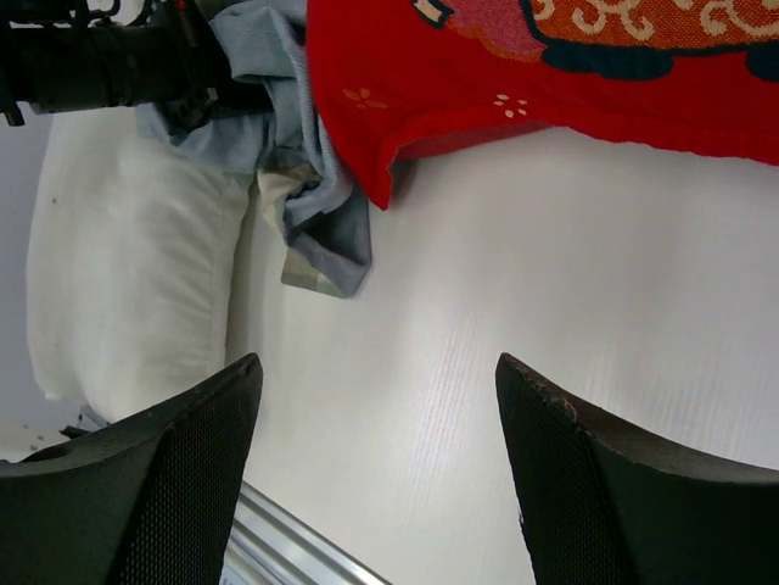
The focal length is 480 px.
Query: How far left/right must the TCP travel to sit in line with the pillowcase at (319, 201) (m)? A rough figure will do. Just the number. Count right as positive.
Result: -0.05
Query: You're trying to reach the pillow at (135, 268). Move left or right?
Result: left
Query: How far ahead, along the approach direction, is the pillowcase at (319, 201) from the gripper fingers (m)? A rough figure will do. Just the number.
Result: 0.24
Query: Range to the pillow at (135, 268) (m)? A rough figure will do. Just the number.
Result: 0.47
